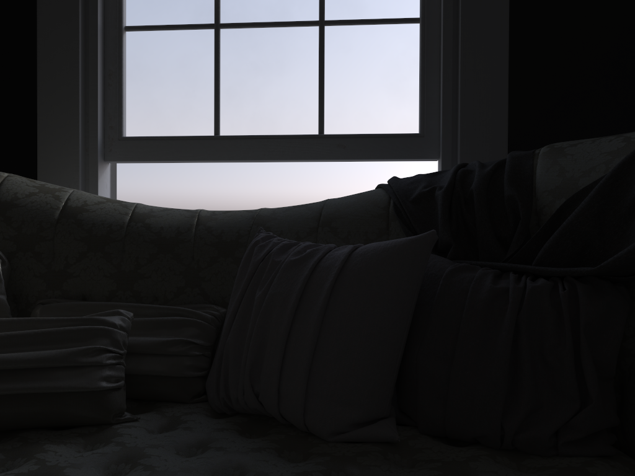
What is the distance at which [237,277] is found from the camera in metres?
1.43

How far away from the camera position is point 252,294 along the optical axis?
4.39 ft

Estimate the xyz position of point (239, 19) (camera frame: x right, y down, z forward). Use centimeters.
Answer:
(-32, -93, 224)

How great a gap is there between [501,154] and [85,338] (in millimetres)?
1557

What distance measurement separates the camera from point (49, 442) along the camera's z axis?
3.59ft

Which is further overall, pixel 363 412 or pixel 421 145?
pixel 421 145

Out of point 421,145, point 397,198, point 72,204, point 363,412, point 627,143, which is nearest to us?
point 363,412

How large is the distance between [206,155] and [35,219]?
0.77 meters

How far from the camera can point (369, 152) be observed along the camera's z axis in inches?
85.6

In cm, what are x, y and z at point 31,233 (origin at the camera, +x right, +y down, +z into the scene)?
(-84, -5, 162)

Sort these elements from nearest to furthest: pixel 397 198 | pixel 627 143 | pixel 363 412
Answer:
pixel 363 412 < pixel 627 143 < pixel 397 198

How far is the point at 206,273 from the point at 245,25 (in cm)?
117

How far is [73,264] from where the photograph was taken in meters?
1.60

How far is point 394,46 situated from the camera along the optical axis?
219 centimetres

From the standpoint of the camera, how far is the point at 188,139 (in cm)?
224

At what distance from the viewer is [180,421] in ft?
4.06

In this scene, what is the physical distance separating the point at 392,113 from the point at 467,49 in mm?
358

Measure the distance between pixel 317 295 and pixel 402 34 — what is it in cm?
141

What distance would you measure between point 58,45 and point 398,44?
135cm

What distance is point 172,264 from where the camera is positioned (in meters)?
1.59

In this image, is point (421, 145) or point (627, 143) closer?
point (627, 143)

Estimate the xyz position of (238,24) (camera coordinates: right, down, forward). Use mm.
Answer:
(-321, -912, 2234)
